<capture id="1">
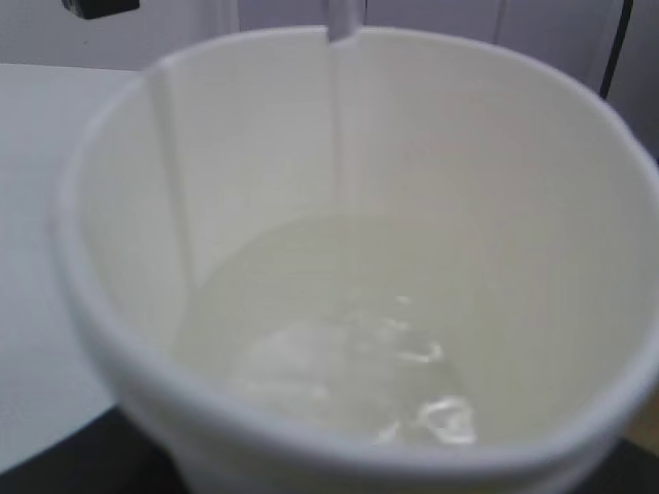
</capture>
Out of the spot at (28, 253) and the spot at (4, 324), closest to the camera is the spot at (4, 324).
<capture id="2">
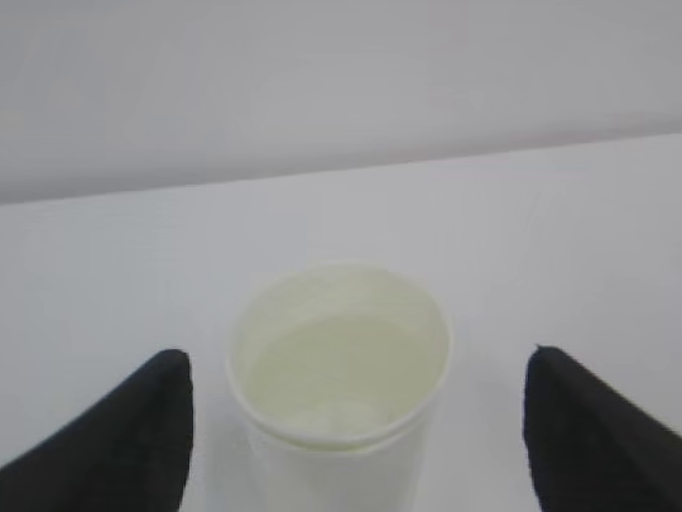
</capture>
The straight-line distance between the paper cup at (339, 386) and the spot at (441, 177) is 228mm.
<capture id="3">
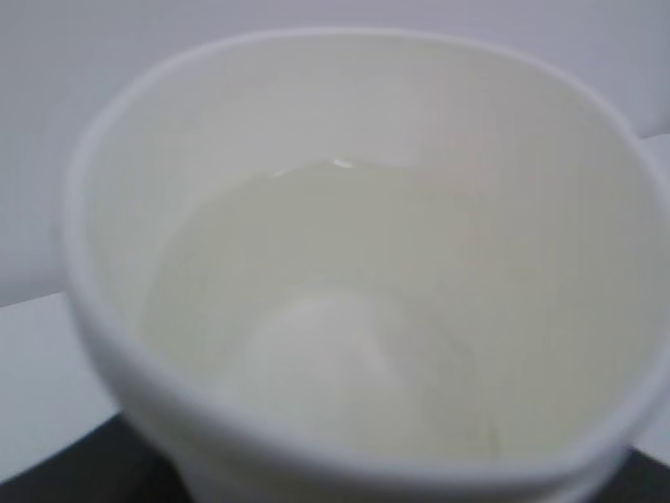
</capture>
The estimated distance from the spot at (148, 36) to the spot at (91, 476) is 288mm.
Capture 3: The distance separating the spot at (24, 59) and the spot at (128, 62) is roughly 53mm.
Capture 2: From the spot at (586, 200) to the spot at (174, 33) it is 285mm.
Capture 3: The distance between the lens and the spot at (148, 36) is 302mm.
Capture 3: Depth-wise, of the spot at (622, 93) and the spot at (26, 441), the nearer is the spot at (26, 441).
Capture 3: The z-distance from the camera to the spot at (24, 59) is 277mm.
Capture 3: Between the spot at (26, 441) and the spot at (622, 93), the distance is 627mm.
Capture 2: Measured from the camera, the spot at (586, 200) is 404mm away.
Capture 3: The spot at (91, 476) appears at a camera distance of 67mm.
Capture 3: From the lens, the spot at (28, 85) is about 286mm away.
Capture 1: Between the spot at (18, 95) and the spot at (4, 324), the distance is 343mm.
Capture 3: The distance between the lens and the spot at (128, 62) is 305mm.
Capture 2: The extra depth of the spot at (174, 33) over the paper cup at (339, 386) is 151mm.
